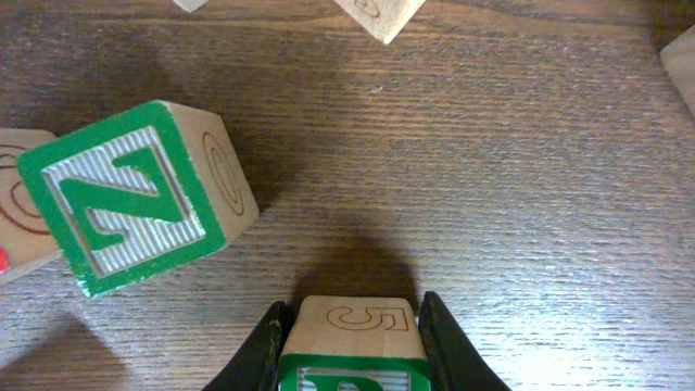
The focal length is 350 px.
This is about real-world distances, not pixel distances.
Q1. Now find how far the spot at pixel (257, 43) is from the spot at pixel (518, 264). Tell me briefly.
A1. Close to 10cm.

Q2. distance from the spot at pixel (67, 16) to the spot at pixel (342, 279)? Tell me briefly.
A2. approx 10cm

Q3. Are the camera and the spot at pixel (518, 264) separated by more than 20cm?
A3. no

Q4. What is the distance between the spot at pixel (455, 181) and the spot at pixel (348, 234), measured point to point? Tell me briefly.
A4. Around 3cm.

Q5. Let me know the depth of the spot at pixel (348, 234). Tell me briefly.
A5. Estimated at 10cm.

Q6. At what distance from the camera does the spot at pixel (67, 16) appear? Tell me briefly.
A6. 9cm.

